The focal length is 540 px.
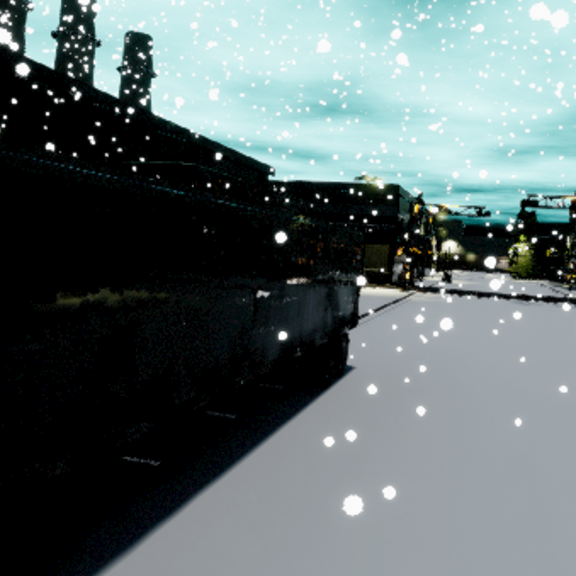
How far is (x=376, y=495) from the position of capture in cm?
772

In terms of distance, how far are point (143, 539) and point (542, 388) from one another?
11.6 metres

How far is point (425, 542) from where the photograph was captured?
646 cm

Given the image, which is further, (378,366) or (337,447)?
(378,366)

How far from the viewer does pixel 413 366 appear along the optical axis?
1664cm

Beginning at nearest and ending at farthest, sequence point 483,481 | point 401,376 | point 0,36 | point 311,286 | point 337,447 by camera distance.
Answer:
point 0,36, point 483,481, point 337,447, point 311,286, point 401,376

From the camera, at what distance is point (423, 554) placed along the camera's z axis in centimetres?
621

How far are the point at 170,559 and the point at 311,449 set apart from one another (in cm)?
365

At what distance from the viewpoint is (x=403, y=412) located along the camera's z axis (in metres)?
11.8

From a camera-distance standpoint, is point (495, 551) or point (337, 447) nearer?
point (495, 551)

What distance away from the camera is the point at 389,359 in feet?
57.6

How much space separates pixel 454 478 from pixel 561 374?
9.91 meters

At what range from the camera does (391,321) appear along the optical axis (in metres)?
27.4

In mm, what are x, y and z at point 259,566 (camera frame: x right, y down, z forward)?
(-251, 2911, 6025)

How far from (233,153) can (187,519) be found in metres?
38.6

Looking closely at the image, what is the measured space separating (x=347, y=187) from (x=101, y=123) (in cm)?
3365

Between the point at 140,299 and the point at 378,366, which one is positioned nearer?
the point at 140,299

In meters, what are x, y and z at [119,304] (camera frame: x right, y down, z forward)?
(-1.66, 0.16, 5.83)

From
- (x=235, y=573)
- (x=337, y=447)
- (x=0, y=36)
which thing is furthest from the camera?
(x=337, y=447)

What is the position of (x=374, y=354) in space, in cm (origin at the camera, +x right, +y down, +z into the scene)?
(303, 222, 1837)

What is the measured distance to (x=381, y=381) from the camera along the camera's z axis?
1449 centimetres

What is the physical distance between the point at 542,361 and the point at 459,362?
11.3 feet

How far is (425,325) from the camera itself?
26688 mm
